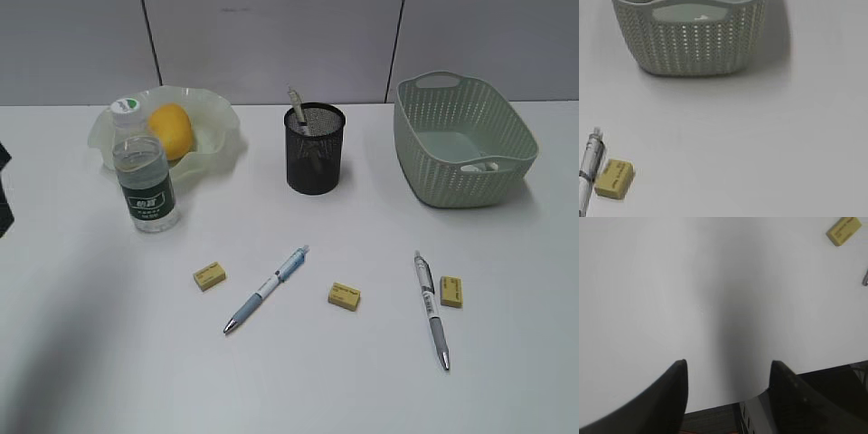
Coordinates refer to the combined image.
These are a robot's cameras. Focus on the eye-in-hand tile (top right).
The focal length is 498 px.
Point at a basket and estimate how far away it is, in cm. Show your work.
Position in the image: (690, 2)
Edge pixels: (616, 16), (763, 16)
Span in the image = 763 − 616 = 147 px
Physical span ≈ 13.2 cm
Distance from the camera = focal length × physical span ÷ span in the image = 498 × 13.2 ÷ 147 = 44.7 cm
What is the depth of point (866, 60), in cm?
50.8
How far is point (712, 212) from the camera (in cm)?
39.8
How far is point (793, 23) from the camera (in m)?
0.546
